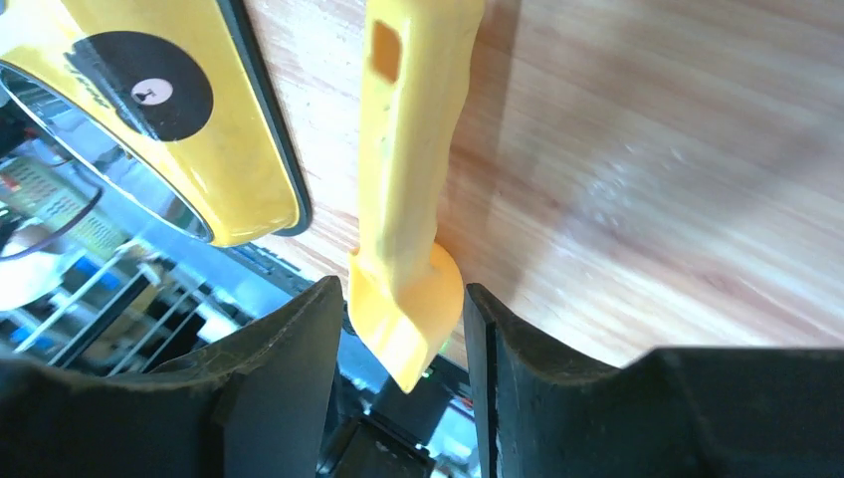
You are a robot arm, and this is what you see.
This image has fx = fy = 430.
Q: what depth is the yellow scoop at (405, 283) at
In m, please. Round it.
A: 0.16 m
